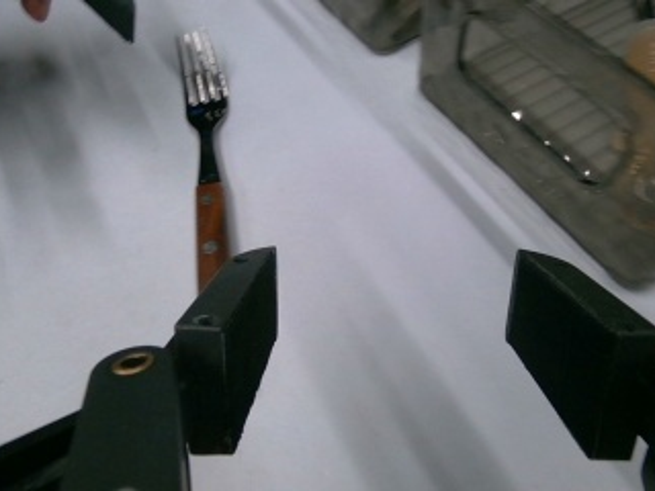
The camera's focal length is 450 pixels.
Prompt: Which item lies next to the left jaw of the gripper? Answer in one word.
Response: Fork

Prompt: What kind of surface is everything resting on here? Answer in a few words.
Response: A plain white surface

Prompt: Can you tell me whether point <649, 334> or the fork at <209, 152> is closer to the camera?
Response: Point <649, 334>

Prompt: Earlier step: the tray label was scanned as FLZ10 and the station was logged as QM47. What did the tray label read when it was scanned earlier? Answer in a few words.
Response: FLZ10

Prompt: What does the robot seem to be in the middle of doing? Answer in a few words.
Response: Probably reaching to pick up a fork

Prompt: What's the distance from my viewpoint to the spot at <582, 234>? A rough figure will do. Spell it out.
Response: Seventeen centimetres

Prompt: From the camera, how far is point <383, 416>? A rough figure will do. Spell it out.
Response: Sixteen centimetres

